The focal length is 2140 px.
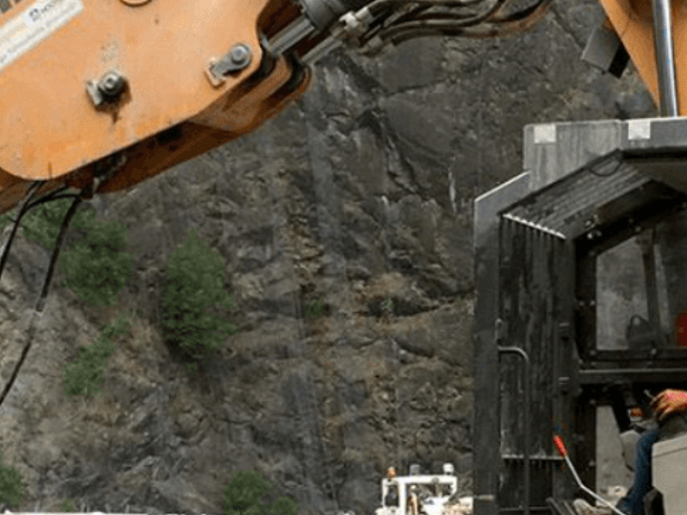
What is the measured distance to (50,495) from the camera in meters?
36.8

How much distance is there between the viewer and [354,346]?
41313 mm

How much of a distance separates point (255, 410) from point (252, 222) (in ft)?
12.0

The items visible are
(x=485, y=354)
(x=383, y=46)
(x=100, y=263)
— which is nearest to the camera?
(x=485, y=354)

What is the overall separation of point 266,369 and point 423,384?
3095 millimetres

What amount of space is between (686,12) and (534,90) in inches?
1406

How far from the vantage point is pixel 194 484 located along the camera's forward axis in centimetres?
3876

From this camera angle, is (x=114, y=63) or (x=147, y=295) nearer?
(x=114, y=63)

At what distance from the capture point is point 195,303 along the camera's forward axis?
3954 centimetres

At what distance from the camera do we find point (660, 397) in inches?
266

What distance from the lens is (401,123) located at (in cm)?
4218

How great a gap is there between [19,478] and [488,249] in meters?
29.9

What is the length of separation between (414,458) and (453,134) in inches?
257

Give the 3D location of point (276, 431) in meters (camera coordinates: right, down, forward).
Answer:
(-1.25, 3.27, 40.17)

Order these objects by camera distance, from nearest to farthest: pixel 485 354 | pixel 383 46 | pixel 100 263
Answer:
pixel 485 354
pixel 383 46
pixel 100 263

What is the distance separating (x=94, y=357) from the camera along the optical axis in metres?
38.6

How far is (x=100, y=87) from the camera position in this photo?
25.8ft

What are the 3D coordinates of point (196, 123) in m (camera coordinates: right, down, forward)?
(-0.54, -0.50, 8.00)

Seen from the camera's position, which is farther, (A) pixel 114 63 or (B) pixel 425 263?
(B) pixel 425 263

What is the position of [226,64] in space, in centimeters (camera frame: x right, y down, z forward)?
(-42, -69, 774)

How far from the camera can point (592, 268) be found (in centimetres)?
731

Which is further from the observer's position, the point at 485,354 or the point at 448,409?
the point at 448,409

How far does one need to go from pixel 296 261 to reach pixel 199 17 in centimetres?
3381
